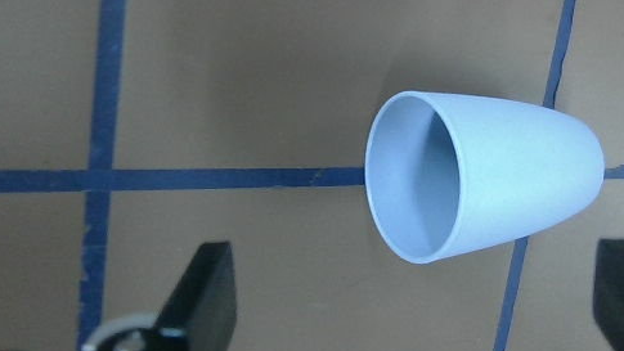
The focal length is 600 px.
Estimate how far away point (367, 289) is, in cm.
33.4
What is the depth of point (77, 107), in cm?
25.0
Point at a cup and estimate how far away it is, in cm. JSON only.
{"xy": [468, 172], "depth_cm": 24.7}
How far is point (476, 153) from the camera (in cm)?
25.2
